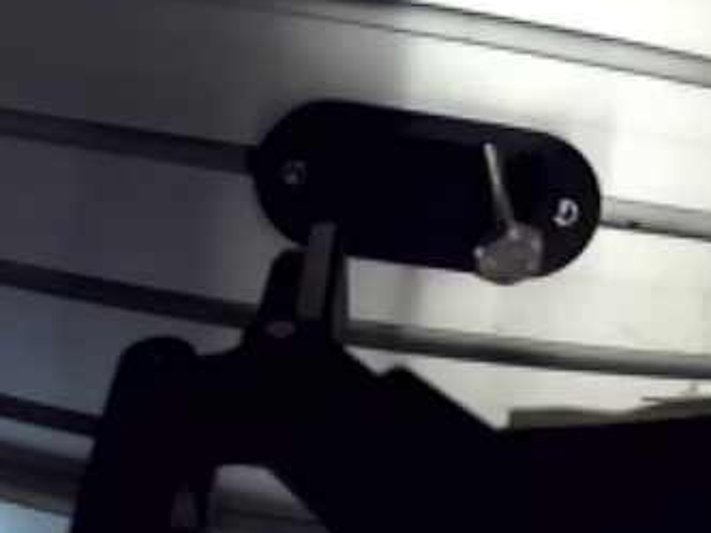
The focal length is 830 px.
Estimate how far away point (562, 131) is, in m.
0.252
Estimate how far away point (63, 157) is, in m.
0.243
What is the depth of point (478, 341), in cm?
26.3
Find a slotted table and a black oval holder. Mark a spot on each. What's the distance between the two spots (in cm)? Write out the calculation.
Slotted table: at (93, 18), depth: about 23.8 cm
Black oval holder: at (354, 178), depth: about 23.6 cm
Gap across the image: about 9.4 cm
Depth gap = 23.8 - 23.6 = 0.2 cm
Total distance = sqrt(gap across the image^2 + depth gap^2) = sqrt(9.4^2 + 0.2^2) = 9.4 cm
